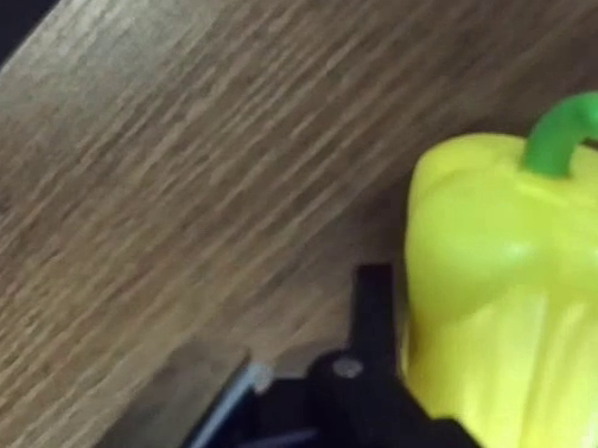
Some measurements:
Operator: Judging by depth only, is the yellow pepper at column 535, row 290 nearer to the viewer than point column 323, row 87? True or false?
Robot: true
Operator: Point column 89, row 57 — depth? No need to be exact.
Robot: Maybe 7 in.
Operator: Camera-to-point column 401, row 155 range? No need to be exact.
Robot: That's 7 in.
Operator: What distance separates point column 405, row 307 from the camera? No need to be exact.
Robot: Estimated at 7 in.
